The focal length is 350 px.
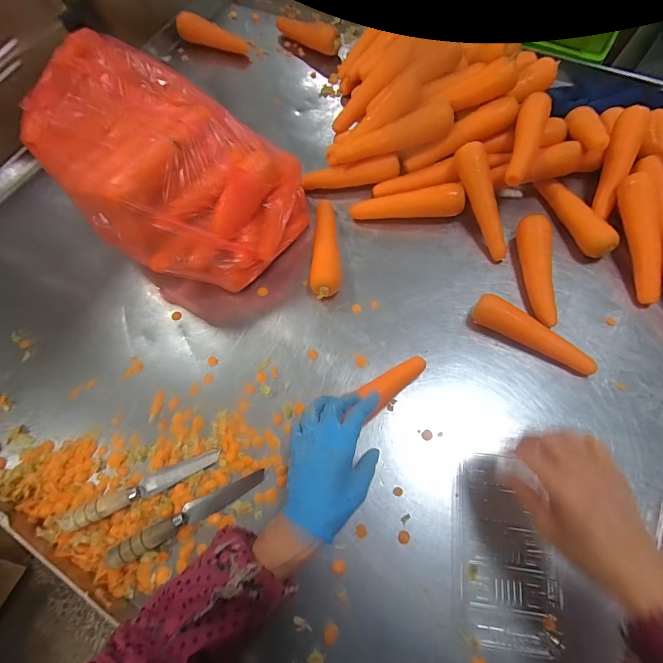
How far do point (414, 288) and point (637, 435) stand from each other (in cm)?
36.4

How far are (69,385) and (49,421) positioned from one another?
0.056 m

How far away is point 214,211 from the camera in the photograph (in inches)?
20.86

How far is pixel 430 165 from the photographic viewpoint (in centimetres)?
61.9

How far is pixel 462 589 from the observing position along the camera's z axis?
1.300 feet

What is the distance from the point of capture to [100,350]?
0.578 metres

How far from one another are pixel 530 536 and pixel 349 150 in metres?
0.635

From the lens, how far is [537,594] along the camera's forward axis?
1.258 ft

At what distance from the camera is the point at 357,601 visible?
404 millimetres

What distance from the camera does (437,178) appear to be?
24.00 inches

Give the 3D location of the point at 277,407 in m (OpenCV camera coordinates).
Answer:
(-0.077, 0.110, 0.509)

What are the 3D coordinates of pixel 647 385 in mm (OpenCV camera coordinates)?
(444, 76, 477)

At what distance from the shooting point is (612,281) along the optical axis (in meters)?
0.541

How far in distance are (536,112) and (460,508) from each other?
1.998 ft

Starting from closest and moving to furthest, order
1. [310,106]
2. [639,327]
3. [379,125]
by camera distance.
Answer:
[639,327], [379,125], [310,106]

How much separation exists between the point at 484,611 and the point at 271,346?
16.92 inches

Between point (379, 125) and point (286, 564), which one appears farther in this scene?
point (379, 125)

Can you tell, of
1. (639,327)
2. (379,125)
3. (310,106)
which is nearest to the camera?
(639,327)

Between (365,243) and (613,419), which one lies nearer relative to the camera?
(613,419)

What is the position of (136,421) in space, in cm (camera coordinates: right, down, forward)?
(-28.1, 13.1, 51.5)

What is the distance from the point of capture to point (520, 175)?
520mm

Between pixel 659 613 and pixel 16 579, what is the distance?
1.572m

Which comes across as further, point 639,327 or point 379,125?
point 379,125
